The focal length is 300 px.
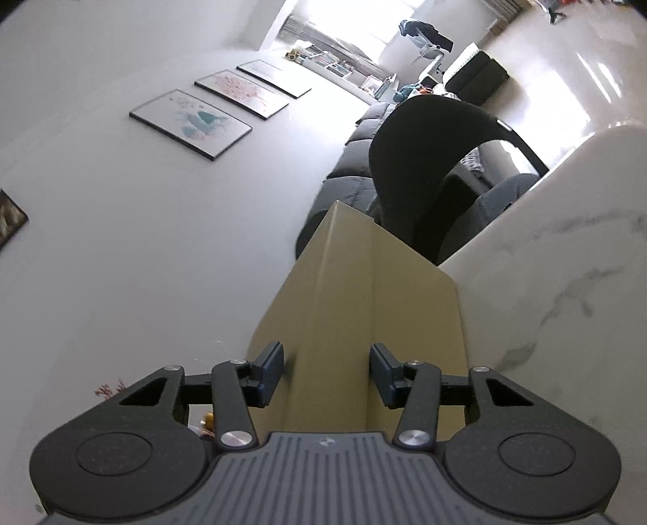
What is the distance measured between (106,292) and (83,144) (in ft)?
3.119

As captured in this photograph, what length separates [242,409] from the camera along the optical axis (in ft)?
0.236

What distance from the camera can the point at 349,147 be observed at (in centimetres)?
211.9

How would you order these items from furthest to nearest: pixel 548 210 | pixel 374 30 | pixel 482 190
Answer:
1. pixel 374 30
2. pixel 482 190
3. pixel 548 210

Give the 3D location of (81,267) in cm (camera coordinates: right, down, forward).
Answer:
(-97.4, -4.6, 91.0)

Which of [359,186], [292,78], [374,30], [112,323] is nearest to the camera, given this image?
[112,323]

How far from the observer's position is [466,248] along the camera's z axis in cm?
30.8

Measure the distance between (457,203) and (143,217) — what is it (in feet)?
4.261

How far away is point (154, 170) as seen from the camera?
131.1cm

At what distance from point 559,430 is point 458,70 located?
9.790ft

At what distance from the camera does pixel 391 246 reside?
0.223 m

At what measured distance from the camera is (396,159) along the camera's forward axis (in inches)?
34.19

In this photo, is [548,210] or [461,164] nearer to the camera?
[548,210]

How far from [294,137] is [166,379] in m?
2.283

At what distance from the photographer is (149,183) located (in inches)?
49.61

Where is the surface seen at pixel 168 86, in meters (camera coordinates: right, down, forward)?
(-1.173, -1.435, 1.683)

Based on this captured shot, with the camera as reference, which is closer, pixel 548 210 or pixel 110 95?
pixel 548 210

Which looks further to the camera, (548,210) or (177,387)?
(548,210)

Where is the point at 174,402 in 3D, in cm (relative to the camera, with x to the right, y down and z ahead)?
(-4.1, 3.3, 6.9)

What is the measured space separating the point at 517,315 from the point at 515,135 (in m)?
0.547

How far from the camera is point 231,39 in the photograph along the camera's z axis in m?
2.518

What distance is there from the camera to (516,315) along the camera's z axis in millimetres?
201

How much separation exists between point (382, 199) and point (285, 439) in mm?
946
